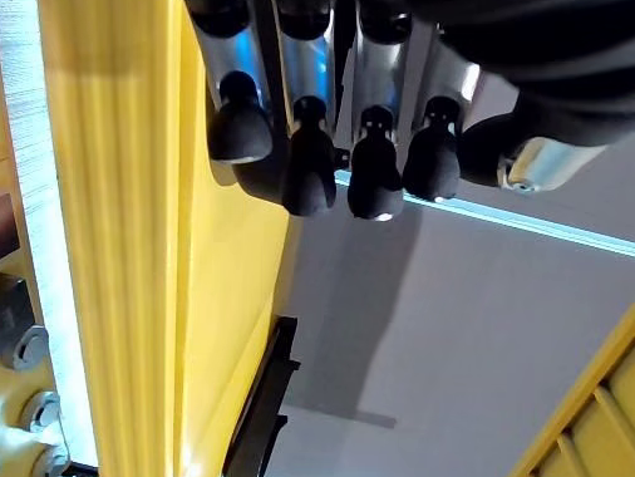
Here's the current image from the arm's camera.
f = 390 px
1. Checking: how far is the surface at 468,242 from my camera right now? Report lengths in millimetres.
It's about 893 mm away.
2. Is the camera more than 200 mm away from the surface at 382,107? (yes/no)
No
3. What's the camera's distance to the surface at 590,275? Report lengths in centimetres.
Maybe 88.6 cm.
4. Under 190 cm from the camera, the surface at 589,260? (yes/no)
Yes
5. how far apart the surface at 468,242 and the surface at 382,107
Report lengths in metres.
0.860 m
